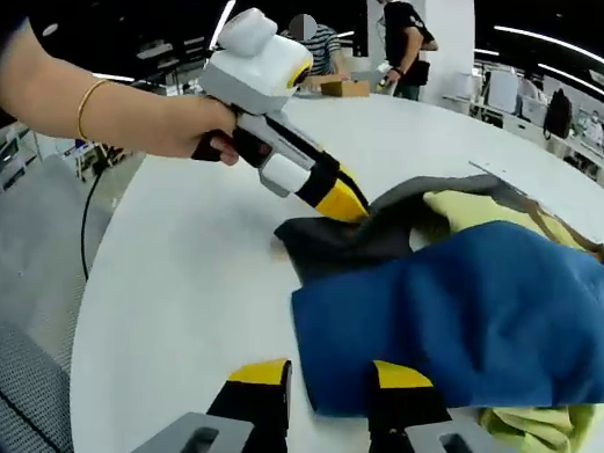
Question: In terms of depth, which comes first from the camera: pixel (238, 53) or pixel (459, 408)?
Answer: Pixel (459, 408), I think.

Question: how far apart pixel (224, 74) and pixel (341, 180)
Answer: It comes to 5.0 inches.

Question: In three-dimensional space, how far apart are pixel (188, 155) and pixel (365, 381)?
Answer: About 8.3 inches, straight-line.

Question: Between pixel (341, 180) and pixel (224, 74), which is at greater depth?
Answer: It's pixel (341, 180).

